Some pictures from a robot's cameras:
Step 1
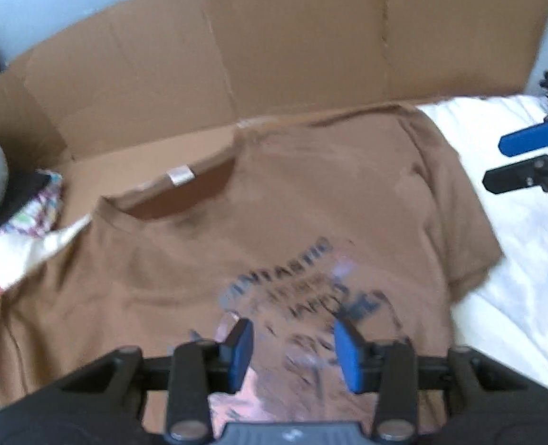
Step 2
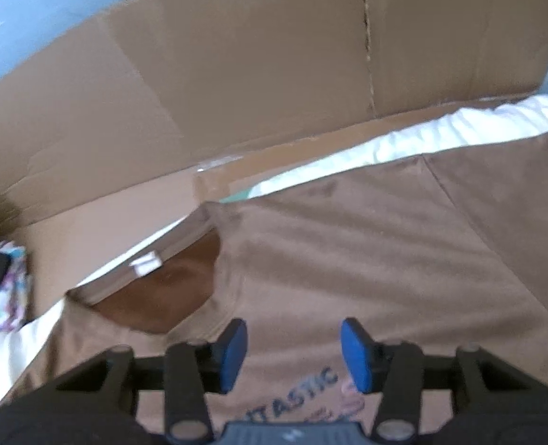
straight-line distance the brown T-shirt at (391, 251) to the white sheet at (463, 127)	17.4cm
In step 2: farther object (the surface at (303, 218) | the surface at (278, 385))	the surface at (303, 218)
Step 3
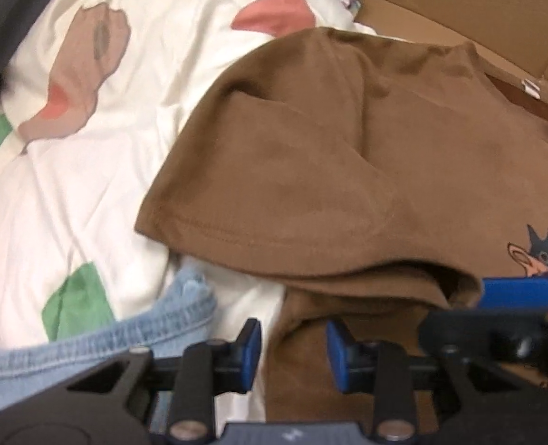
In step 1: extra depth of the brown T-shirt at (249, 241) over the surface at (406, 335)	10.1cm
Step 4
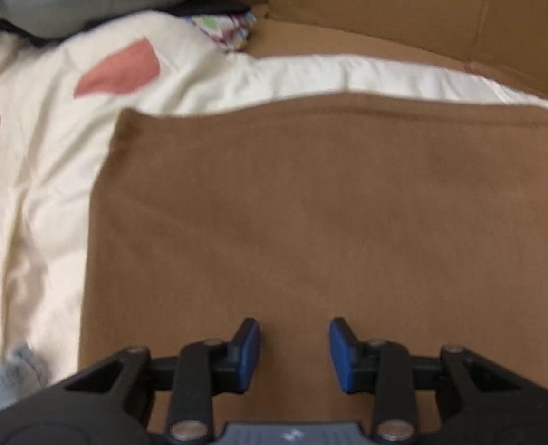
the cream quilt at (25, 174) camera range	23.0cm
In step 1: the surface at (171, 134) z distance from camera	51.6cm
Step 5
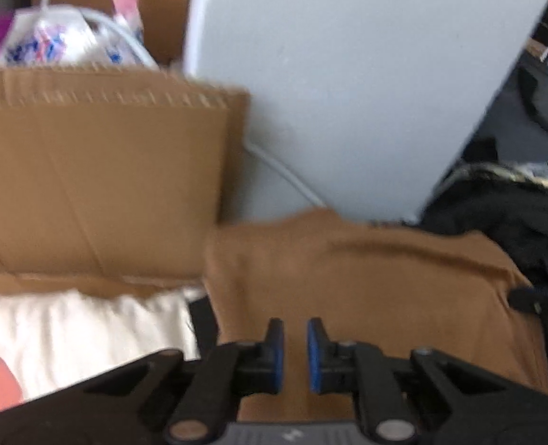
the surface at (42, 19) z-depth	20.6cm
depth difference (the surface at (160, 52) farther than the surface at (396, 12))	31.6cm
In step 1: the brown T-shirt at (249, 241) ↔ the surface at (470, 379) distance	29.9cm
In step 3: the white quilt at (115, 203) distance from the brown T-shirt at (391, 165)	19.5cm
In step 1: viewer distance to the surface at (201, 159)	48.0cm
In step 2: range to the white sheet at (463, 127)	34.1cm
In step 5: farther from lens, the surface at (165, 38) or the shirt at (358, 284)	the surface at (165, 38)
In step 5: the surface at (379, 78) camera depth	23.4cm
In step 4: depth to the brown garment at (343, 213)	21.7cm
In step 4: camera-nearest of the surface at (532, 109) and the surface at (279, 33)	the surface at (532, 109)
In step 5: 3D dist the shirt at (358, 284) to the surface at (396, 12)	19.4cm
